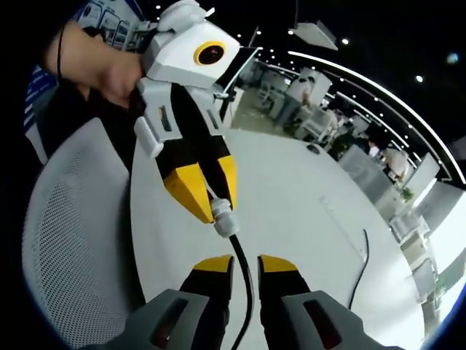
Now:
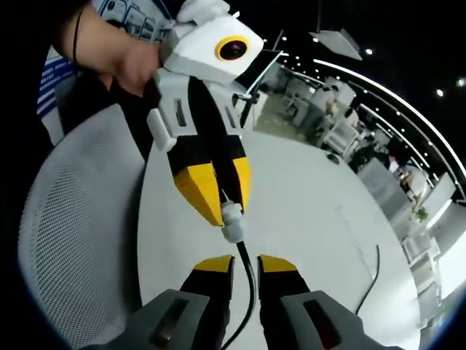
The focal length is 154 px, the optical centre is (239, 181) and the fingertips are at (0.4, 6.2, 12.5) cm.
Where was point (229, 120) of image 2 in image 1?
[212, 122]
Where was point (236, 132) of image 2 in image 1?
[219, 132]
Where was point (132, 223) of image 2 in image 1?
[126, 226]
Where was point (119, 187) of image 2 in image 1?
[108, 198]
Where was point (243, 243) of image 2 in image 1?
[235, 237]
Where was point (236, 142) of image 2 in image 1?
[220, 142]
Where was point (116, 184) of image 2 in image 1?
[105, 196]
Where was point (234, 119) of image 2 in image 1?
[217, 121]
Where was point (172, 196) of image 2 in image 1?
[161, 198]
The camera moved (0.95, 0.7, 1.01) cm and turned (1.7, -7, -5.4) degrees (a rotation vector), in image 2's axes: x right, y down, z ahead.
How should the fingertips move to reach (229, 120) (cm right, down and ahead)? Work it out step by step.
Same point in image 1: (212, 122)
Lens distortion: too large to triangulate
Depth by eye ≈ 13.2 cm
Right of the camera ≈ -0.9 cm
Down from the camera ≈ -5.5 cm
Offset = (right, down, depth) - fingertips = (-0.9, -5.5, 13.2) - (0.4, 6.2, 12.5) = (-1.3, -11.7, 0.7) cm
Between the fingers? no
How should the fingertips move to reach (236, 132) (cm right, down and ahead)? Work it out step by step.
Same point in image 1: (219, 132)
Lens distortion: small
Corrected for the turn = (219, 132) rotated by (-1.7, 7, 5.4) degrees = (242, 137)
Shift in x = 242 - 236 = 6 px, too small to triangulate
Depth by eye ≈ 13.4 cm
Right of the camera = (x - centre x) * depth / focal length = (236 - 239) * 13.4 / 154 = -0.3 cm
Down from the camera = (y - centre y) * depth / focal length = (132 - 181) * 13.4 / 154 = -4.3 cm
Offset = (right, down, depth) - fingertips = (-0.3, -4.3, 13.4) - (0.4, 6.2, 12.5) = (-0.7, -10.5, 0.9) cm
Between the fingers? no
